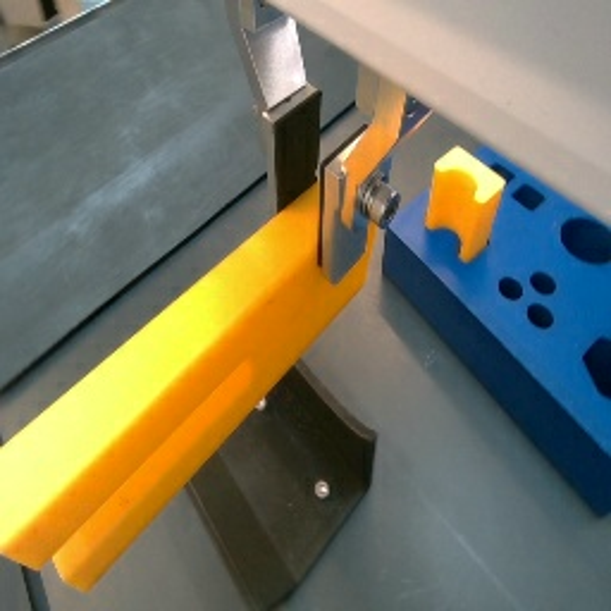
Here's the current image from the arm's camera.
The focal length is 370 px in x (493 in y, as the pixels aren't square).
camera-nearest of the spot at (x=156, y=335) and the spot at (x=96, y=130) ... the spot at (x=156, y=335)
closer one (the spot at (x=63, y=383), the spot at (x=504, y=363)) ... the spot at (x=504, y=363)
camera-to-spot at (x=359, y=304) distance ... 36.9 cm
the spot at (x=504, y=363) distance from the spot at (x=359, y=304) ... 13.5 cm
distance between the spot at (x=96, y=130) and the spot at (x=545, y=461) ... 48.1 cm
the spot at (x=449, y=270) distance from lens ... 31.3 cm
